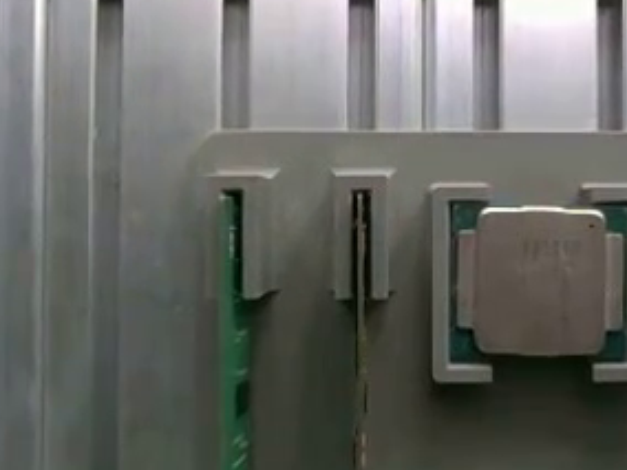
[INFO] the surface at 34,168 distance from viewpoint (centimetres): 28
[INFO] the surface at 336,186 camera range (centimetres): 25
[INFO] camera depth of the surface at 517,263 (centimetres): 25
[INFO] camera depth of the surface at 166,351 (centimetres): 28
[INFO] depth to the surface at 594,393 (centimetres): 26
